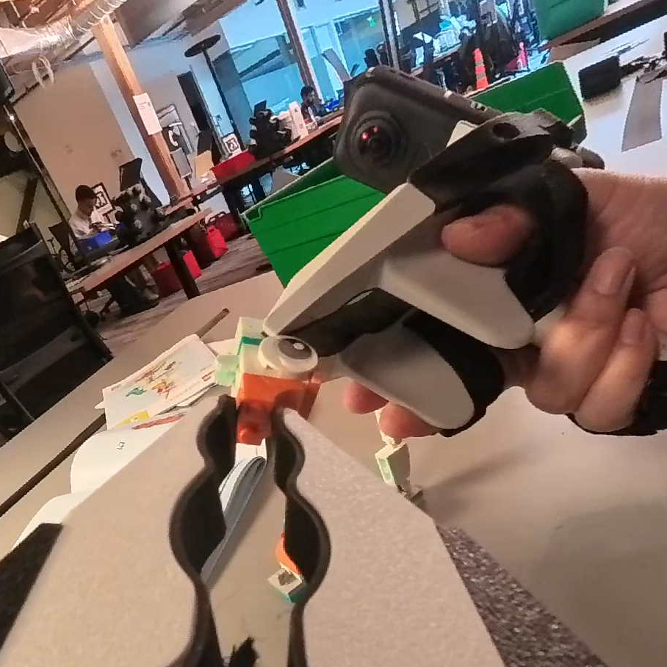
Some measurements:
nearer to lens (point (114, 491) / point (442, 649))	point (442, 649)
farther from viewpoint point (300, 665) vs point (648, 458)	point (648, 458)
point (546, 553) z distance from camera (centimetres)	21.8
